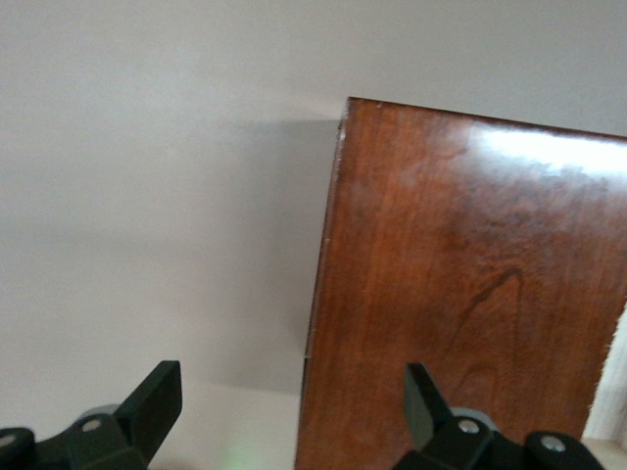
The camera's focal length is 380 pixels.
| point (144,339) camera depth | 22.4 inches |
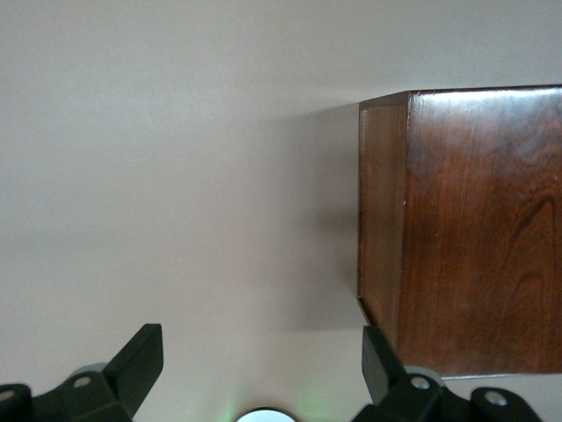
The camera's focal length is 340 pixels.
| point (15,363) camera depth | 25.6 inches |
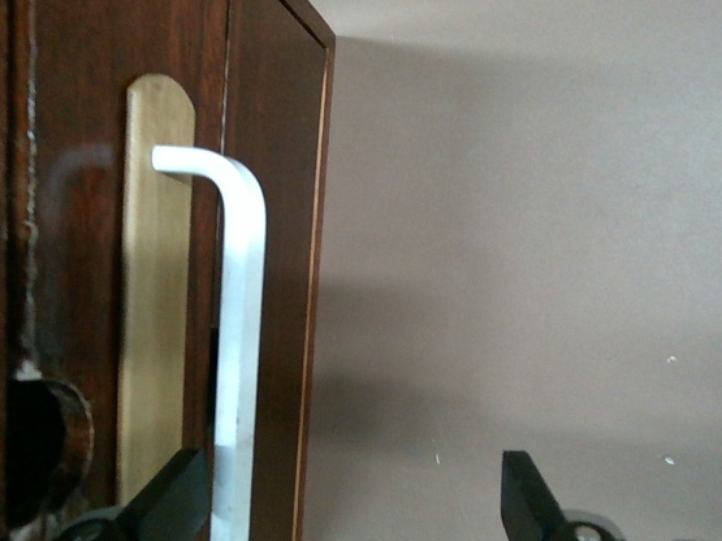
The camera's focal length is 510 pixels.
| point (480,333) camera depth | 11.0 inches |
